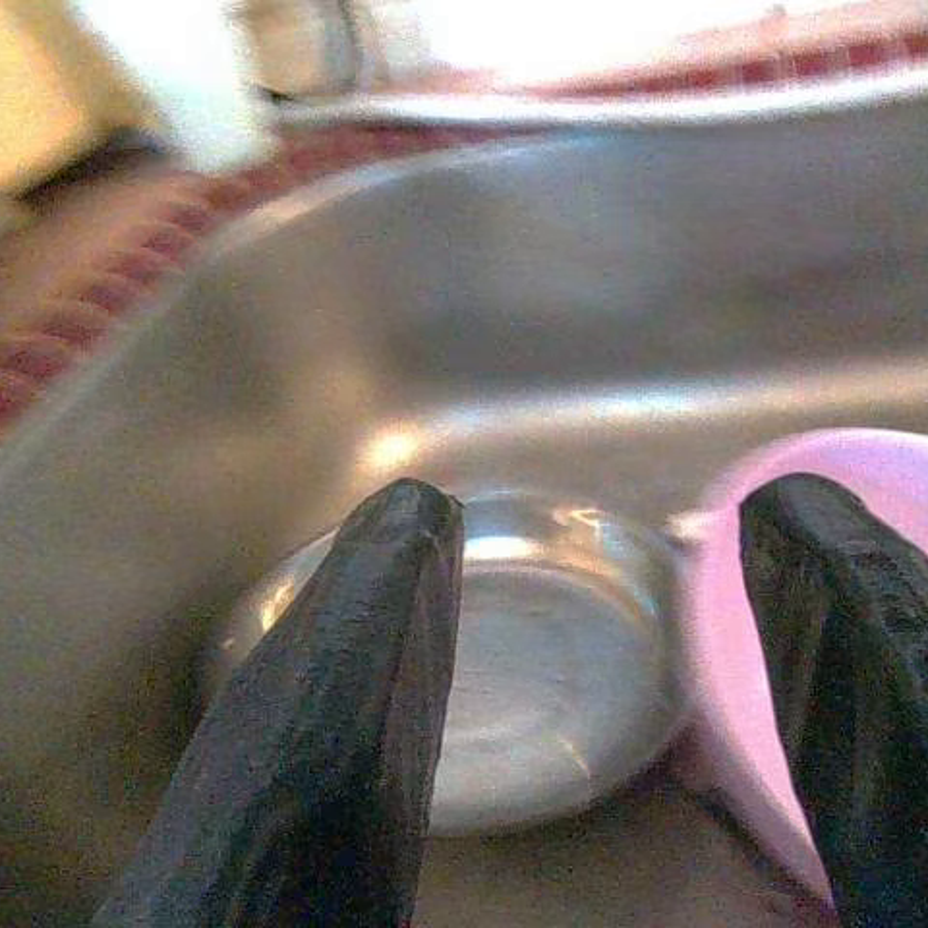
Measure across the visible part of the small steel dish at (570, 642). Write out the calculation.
Real span ≈ 11.2 cm
Edge pixels: (551, 816), (586, 505)
Span in pixels = √((586 − 551)² + (816 − 505)²) = 313 px
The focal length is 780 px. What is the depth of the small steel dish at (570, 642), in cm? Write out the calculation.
Distance = focal length × real span ÷ span in pixels = 780 × 11.2 ÷ 313 = 27.9 cm
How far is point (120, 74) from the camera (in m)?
0.35
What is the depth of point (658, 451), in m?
0.34
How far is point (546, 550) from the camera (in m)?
0.30
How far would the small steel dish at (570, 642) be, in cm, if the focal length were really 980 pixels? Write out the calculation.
Distance = focal length × real span ÷ span in pixels = 980 × 11.2 ÷ 313 = 35.1 cm
